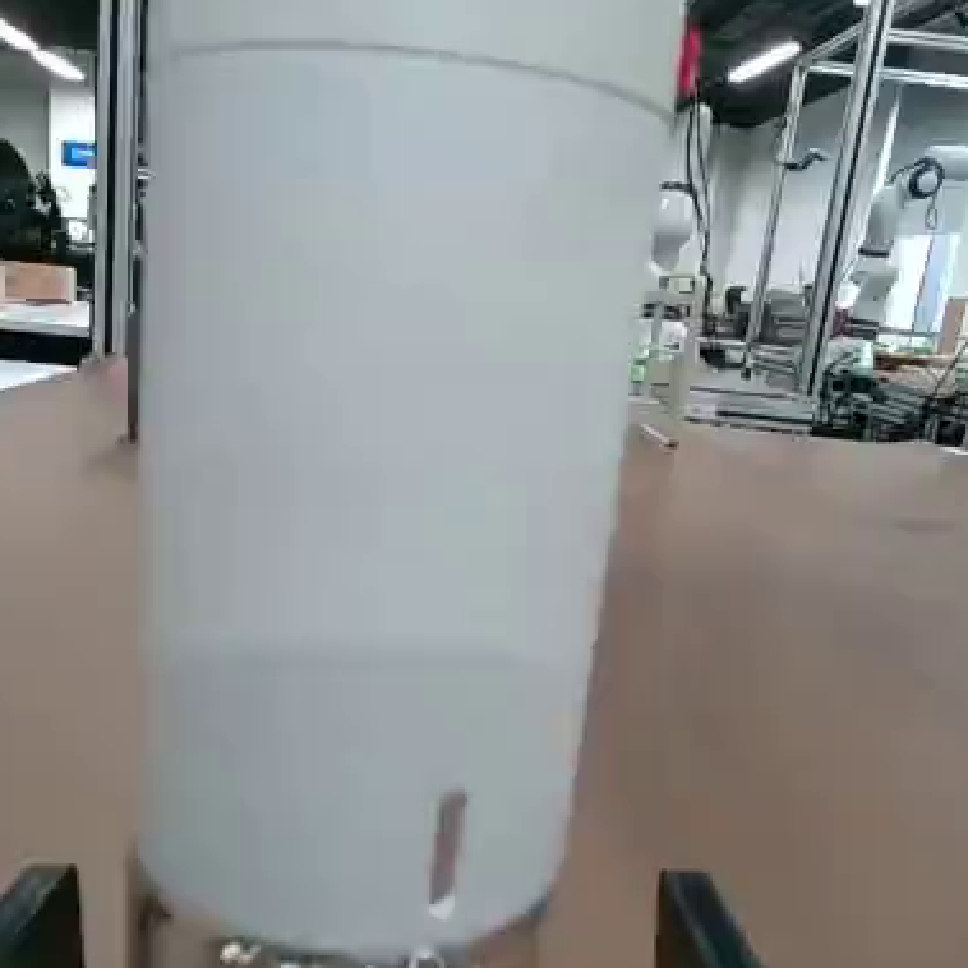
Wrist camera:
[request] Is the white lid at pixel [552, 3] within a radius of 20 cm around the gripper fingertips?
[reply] yes
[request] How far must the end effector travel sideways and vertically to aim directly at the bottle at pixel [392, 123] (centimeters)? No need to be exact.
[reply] 1 cm right and 10 cm up
